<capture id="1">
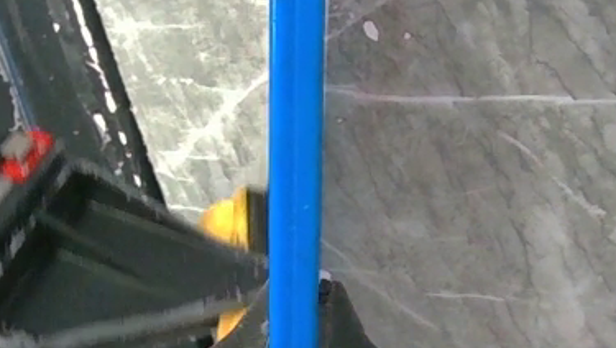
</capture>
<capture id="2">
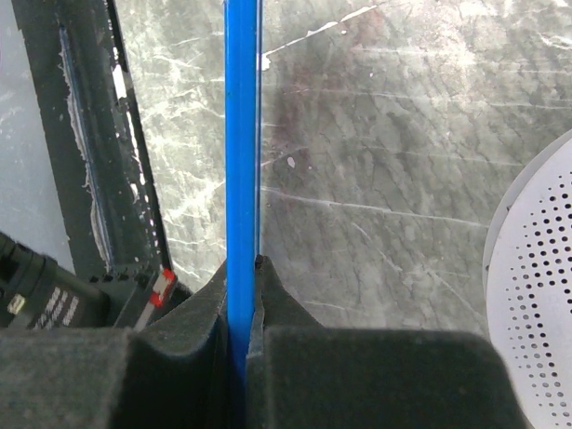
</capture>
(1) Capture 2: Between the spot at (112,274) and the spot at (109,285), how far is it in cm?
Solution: About 1.6 centimeters
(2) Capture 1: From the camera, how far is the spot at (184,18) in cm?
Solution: About 32.6 centimeters
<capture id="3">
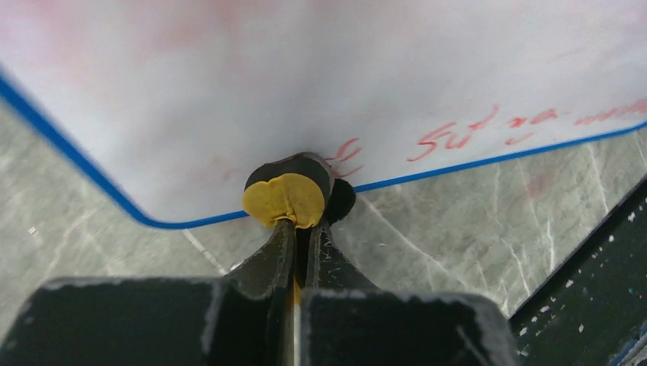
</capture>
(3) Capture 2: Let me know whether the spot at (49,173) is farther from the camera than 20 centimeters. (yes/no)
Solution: Yes
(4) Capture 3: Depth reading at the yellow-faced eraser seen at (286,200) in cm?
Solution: About 12.8 centimeters
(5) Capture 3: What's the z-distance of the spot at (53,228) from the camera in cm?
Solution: About 15.2 centimeters
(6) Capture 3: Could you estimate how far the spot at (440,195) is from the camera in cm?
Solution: About 18.6 centimeters
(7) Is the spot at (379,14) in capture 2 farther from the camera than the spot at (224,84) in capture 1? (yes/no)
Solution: No
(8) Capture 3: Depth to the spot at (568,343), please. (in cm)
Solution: About 20.2 centimeters
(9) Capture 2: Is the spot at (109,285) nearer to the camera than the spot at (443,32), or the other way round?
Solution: The spot at (109,285)
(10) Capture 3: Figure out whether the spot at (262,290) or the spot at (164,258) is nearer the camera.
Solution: The spot at (262,290)
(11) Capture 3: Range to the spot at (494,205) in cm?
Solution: About 19.3 centimeters
